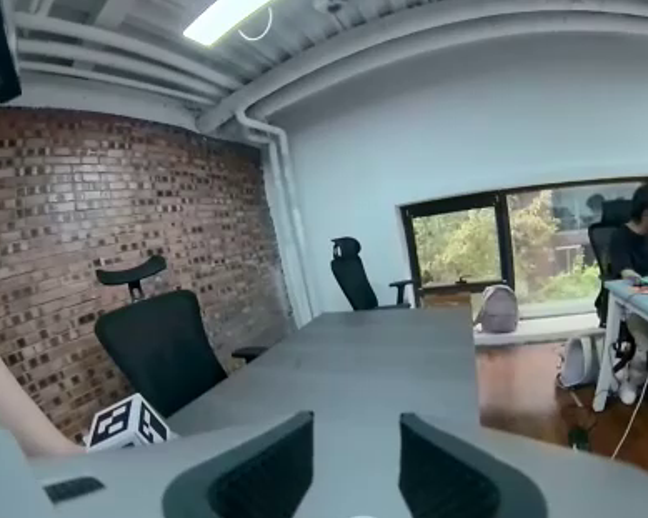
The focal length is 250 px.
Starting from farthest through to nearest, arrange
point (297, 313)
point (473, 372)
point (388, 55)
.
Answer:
point (297, 313)
point (388, 55)
point (473, 372)

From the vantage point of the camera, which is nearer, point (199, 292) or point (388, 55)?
point (388, 55)

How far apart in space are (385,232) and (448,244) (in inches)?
23.67

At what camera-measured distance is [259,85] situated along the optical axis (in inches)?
69.73

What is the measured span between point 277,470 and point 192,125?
8.549 ft

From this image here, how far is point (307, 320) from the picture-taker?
8.102ft

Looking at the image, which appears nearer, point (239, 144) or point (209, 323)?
point (209, 323)

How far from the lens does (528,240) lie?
1.77 metres

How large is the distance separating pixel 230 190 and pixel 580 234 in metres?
3.19

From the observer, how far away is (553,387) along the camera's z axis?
3.477 ft

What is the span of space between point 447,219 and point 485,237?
38.9 centimetres

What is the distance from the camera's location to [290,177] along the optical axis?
7.743 ft

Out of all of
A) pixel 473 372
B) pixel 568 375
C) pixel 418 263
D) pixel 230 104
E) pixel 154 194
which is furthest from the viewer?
pixel 418 263

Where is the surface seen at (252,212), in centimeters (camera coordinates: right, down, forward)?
(-72.9, -47.8, 255.1)

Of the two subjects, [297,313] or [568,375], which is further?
[297,313]

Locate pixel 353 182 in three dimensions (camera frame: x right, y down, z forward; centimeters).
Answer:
(27.1, -72.1, 231.8)

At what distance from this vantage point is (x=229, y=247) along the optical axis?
2.24 metres

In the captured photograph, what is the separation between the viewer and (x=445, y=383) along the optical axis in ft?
1.74

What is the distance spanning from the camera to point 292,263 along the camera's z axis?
2442 mm

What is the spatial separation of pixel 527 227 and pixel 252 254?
8.346ft

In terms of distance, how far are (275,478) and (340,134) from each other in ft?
8.43

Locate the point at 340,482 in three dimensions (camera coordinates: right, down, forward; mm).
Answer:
(19, 381, 334)

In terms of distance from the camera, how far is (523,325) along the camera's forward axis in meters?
1.76
